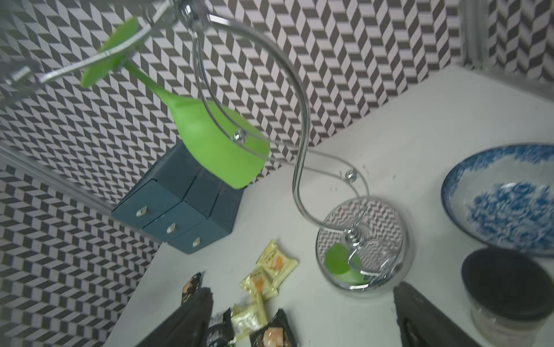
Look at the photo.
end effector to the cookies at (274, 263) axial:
19.0 centimeters
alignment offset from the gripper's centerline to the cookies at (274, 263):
3.2 centimeters left / 19.6 centimeters down
